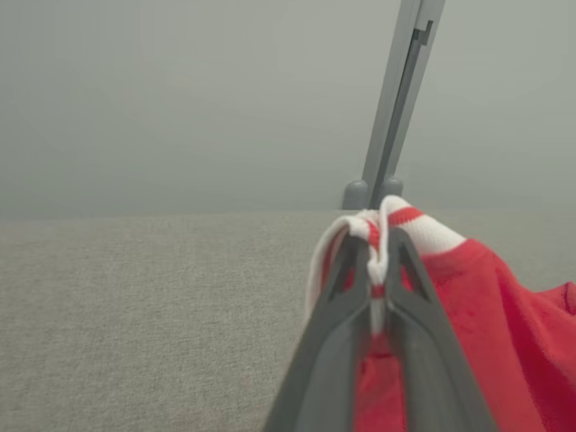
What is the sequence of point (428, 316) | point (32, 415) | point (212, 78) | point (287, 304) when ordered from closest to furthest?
point (428, 316)
point (32, 415)
point (287, 304)
point (212, 78)

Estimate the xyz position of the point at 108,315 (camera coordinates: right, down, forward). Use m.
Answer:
(-0.098, 0.056, 0.253)

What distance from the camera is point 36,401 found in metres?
0.207

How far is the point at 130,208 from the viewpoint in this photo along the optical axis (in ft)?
2.107

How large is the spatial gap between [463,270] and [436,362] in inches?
2.60

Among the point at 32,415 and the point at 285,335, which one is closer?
the point at 32,415

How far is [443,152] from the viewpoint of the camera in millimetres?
687

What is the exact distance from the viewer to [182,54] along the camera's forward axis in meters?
0.531

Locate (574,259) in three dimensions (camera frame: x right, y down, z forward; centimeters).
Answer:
(26.4, 4.1, 32.9)

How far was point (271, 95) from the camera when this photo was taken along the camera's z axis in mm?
577

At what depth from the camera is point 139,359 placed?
22.6 cm

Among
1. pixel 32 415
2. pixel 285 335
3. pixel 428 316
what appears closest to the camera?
pixel 428 316

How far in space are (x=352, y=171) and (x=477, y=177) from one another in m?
0.265

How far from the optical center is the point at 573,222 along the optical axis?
1.298 ft

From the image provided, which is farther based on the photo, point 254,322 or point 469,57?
point 469,57

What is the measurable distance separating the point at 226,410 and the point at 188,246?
139mm

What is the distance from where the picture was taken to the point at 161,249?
0.311 meters

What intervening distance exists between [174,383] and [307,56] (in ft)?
1.499

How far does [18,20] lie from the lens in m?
0.487

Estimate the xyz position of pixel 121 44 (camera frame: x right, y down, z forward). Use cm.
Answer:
(-18.9, -19.8, 51.6)

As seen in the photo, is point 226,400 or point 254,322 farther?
point 254,322

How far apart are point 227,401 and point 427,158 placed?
59.0 centimetres

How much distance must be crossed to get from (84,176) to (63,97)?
0.109 meters
